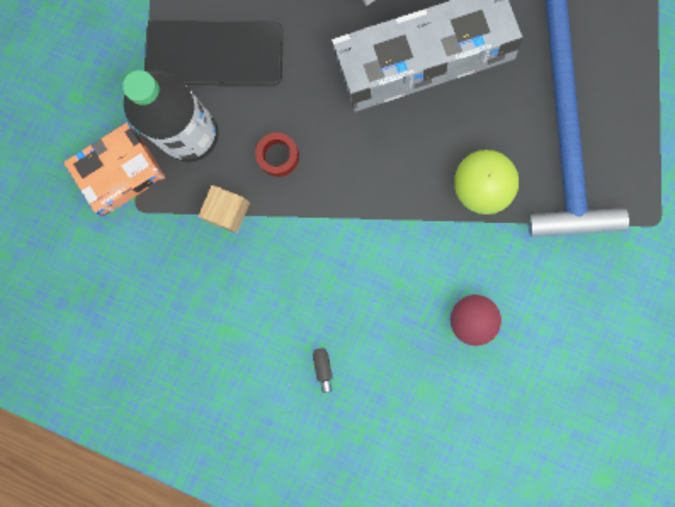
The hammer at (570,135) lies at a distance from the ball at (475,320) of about 24.3 cm.
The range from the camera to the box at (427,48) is 86.4 cm.
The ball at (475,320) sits 83.7 cm from the camera.
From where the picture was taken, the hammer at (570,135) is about 88.1 cm away.
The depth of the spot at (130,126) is 93.0 cm.
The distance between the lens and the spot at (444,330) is 89.5 cm.
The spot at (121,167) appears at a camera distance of 92.2 cm.
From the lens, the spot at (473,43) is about 86.0 cm away.
